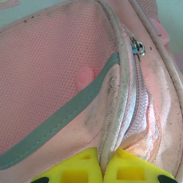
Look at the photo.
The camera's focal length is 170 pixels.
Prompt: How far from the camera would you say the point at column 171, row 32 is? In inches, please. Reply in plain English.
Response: The z-distance from the camera to the point at column 171, row 32 is 10.6 inches.

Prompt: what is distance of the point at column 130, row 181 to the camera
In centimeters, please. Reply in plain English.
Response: The z-distance from the camera to the point at column 130, row 181 is 5.9 centimeters.

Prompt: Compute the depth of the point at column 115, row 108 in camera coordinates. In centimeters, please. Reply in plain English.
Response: From where the picture was taken, the point at column 115, row 108 is about 7.8 centimeters away.

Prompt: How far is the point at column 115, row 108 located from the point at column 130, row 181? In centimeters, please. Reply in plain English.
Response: The distance of the point at column 115, row 108 from the point at column 130, row 181 is about 3.1 centimeters.

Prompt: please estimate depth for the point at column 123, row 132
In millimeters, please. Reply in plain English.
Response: The camera is separated from the point at column 123, row 132 by 79 millimeters.

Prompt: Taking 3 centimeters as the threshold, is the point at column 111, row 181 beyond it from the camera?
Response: yes

